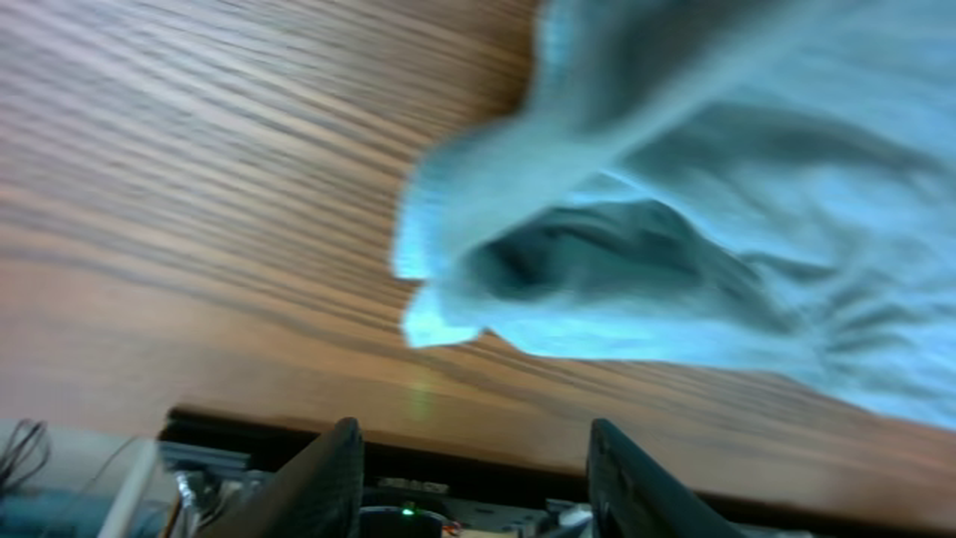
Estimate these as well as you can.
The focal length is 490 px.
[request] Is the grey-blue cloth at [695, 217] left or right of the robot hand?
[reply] I'd say right.
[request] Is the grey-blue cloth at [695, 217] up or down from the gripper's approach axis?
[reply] You'd move up.
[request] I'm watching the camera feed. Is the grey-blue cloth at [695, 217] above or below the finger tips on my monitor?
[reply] The grey-blue cloth at [695, 217] appears above the finger tips in the image.
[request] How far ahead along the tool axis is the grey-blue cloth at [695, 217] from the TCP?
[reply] Roughly 67 millimeters.
